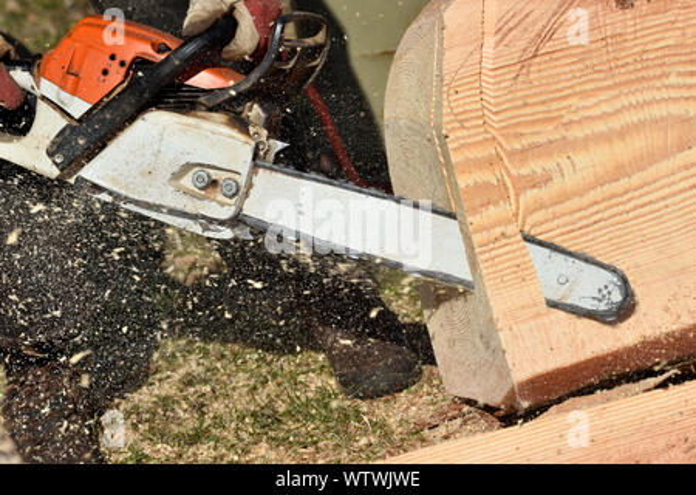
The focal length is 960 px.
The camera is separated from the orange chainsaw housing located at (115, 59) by 1.116 m.
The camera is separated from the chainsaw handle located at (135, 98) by 1.058 m.
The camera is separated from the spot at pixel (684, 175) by 0.817 m.
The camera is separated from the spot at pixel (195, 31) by 1.086 m.
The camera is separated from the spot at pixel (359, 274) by 1.333 m.
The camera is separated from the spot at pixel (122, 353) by 1.313 m.
